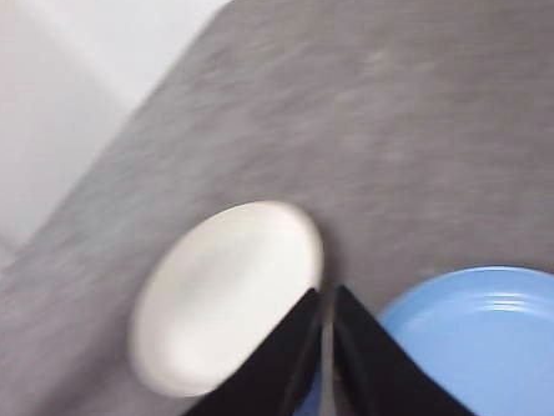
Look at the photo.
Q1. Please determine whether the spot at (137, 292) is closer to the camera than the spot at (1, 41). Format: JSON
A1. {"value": true}

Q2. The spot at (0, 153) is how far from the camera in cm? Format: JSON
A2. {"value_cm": 126.8}

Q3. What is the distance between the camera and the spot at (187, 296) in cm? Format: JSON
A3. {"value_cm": 58.6}

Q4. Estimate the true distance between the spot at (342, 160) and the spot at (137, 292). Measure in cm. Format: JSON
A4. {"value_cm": 26.5}

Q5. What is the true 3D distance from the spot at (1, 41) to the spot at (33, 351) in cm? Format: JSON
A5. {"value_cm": 80.7}

